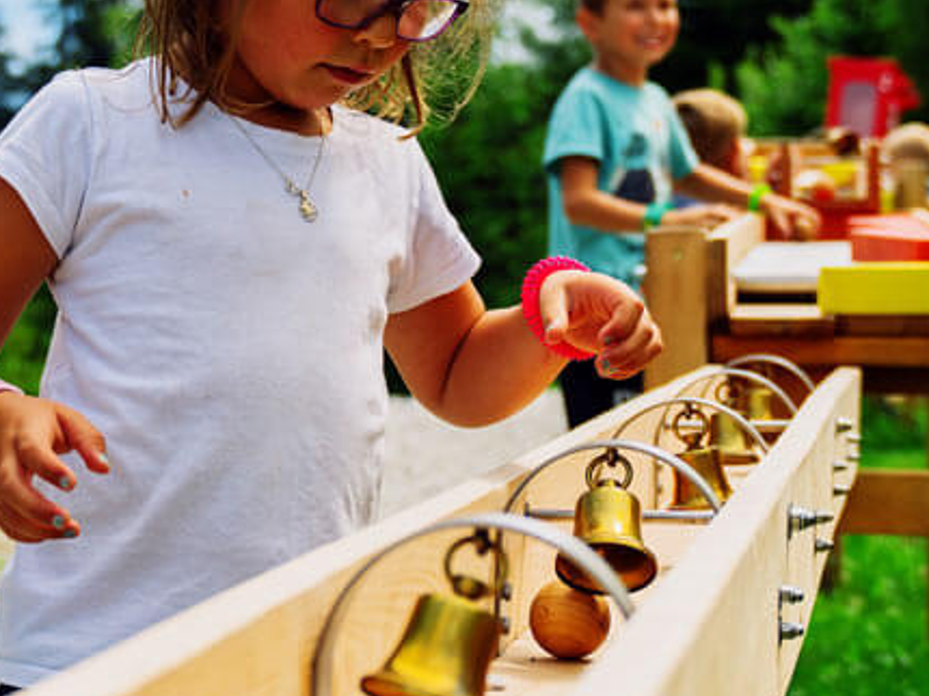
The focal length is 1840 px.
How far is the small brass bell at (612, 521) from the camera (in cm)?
209.2
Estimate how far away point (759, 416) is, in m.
3.740
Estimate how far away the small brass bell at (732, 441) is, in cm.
319.3
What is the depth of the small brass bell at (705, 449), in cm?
298.0
